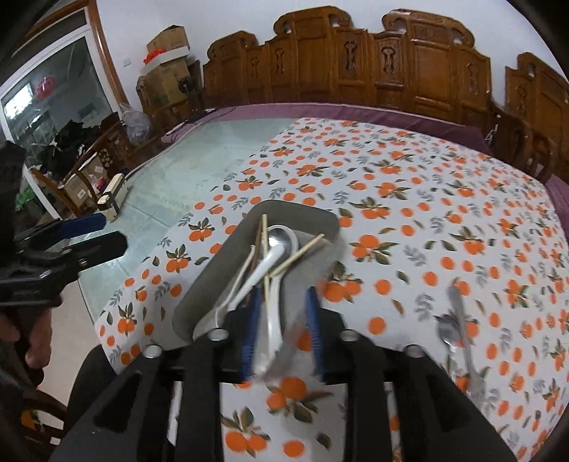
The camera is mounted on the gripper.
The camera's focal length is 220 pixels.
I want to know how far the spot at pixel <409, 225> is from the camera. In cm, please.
28.7
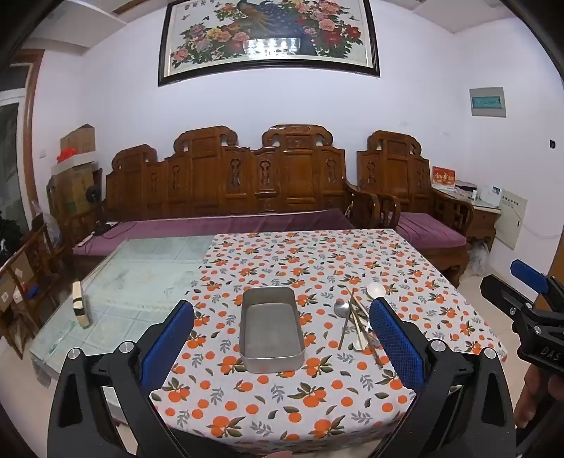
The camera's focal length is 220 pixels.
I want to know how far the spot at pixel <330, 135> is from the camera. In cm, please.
145.2
